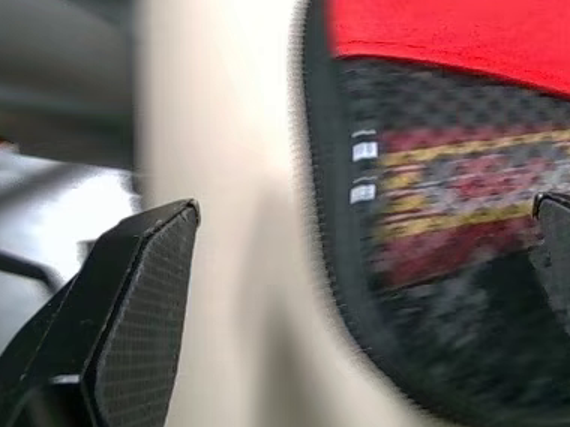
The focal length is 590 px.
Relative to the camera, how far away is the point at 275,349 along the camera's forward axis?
13.2 cm

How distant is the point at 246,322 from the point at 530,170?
0.237 feet

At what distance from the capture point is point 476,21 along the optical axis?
0.141 metres

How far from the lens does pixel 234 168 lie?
140mm

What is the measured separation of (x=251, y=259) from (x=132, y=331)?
0.210 feet

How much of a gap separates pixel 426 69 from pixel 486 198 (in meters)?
0.033

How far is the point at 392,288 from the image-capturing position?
123mm

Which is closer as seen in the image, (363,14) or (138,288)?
(138,288)

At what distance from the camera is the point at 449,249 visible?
4.89 inches

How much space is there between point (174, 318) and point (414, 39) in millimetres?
88

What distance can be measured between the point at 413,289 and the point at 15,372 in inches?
3.15

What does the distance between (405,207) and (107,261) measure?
0.069 meters

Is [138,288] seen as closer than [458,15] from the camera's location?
Yes

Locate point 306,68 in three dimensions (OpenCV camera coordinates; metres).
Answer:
(0.005, -0.035, 0.138)

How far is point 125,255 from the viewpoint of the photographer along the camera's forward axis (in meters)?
0.078

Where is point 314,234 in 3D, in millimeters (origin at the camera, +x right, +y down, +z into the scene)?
(7, 5, 132)

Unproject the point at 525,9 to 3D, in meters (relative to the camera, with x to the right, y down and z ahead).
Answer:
(0.061, -0.052, 0.145)

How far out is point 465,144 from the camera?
13.2 cm

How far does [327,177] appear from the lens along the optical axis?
0.427 feet

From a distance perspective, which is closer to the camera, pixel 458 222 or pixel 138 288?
pixel 138 288

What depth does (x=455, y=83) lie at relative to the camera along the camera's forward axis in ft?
0.446
